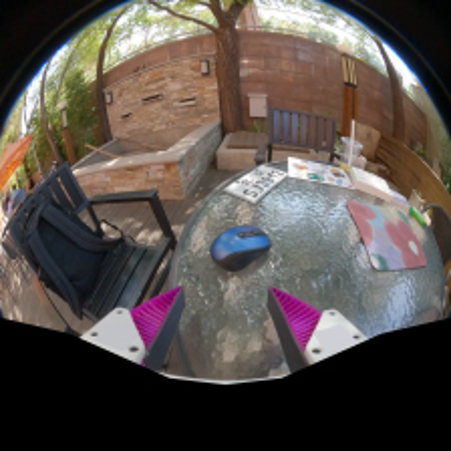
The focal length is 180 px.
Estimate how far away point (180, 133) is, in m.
2.943
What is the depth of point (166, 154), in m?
1.497
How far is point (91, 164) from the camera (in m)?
2.456
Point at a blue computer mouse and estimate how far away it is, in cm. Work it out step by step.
Pixel: (236, 248)
Edge pixels: (227, 229), (251, 262)
Size in pixels = √((251 − 227)² + (262 − 229)²) = 41 px
Real size ≈ 5.8 cm
Depth = focal length × real size / size in pixels = 180 × 5.8 / 41 = 25.5 cm
